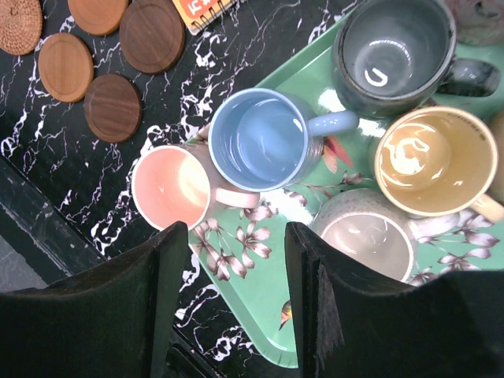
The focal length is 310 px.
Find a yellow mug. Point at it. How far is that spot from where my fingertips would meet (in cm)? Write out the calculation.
Where the fingertips would meet: pixel (235, 226), depth ~ 14.9 cm
Yellow mug: pixel (436, 157), depth ~ 29.8 cm
Forward = object depth - fingertip depth = 29.8 - 14.9 = 14.9 cm
Right of the fingertips ~ 18.7 cm
Down from the fingertips ~ -5.0 cm
Straight-line distance = sqrt(forward**2 + right**2 + down**2) = sqrt(14.9**2 + 18.7**2 + (-5.0)**2) = 24.4 cm
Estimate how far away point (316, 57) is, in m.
0.324
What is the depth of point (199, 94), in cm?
37.4
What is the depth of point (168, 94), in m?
0.385
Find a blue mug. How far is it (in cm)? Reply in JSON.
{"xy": [264, 134], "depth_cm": 35.3}
